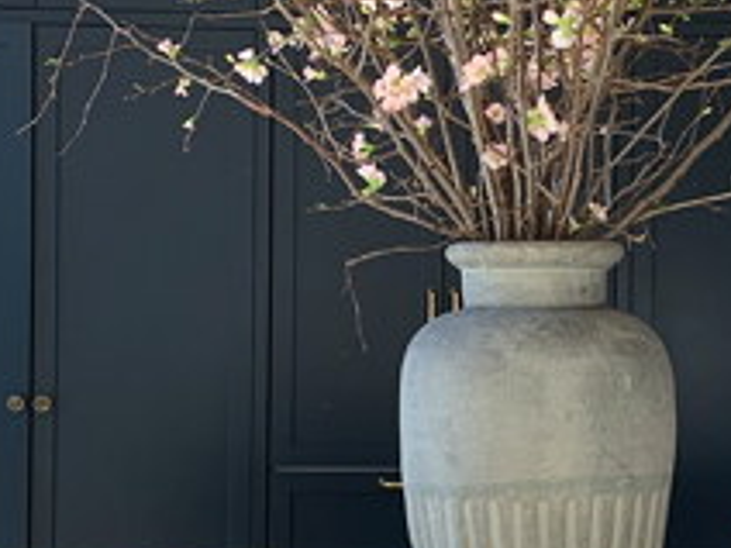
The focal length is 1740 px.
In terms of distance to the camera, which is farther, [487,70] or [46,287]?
[46,287]

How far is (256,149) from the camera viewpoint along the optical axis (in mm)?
3969

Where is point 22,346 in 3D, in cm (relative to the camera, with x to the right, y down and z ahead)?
(-77, 16, 401)

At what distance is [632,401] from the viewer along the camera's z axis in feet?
4.42

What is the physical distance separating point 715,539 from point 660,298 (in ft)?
1.87

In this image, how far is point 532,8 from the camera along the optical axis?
1.35 metres

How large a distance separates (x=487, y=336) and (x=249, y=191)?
2.64 metres

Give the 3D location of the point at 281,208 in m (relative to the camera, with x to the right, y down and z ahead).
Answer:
(-0.19, -0.15, 3.97)

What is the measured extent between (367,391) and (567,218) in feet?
8.44

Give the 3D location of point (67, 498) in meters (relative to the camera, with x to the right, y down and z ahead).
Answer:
(-0.67, 0.51, 4.02)

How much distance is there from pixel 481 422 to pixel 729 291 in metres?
2.69

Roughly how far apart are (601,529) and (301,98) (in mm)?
2675

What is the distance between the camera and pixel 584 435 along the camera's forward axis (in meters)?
1.33

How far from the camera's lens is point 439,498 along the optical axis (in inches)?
53.5

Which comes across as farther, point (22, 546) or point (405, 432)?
point (22, 546)

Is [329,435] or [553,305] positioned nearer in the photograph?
[553,305]

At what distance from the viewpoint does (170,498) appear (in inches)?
157

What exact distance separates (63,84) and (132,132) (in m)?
0.19

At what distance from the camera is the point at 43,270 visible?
400cm

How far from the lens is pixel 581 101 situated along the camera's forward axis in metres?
1.36

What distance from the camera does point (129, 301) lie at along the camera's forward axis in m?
4.00
